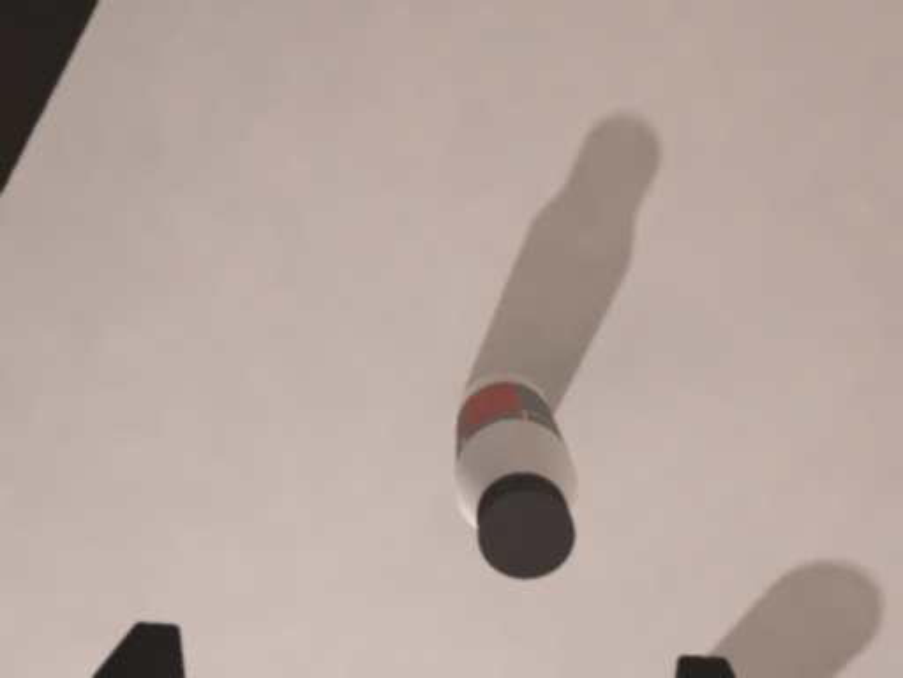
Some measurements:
Measured from the fingertips, the bottle located at x=514, y=477 is 7.7 centimeters away.
To line up with the surface at x=764, y=608, the gripper must shift right.
The lateral and vertical move bringing the gripper in line with the surface at x=473, y=357 is 0.6 centimeters to the right and 1.9 centimeters up.
Straight-line range from the fingertips to the surface at x=39, y=368: 25.4 centimeters.
Only counting the approach direction, the surface at x=473, y=357 is forward of the fingertip plane by 16.8 centimeters.
